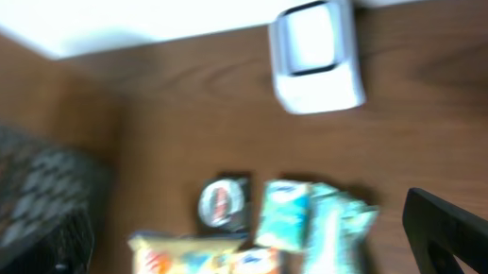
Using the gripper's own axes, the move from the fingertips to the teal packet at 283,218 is 1.9 in to the right, 6.9 in down and 7.4 in forward.
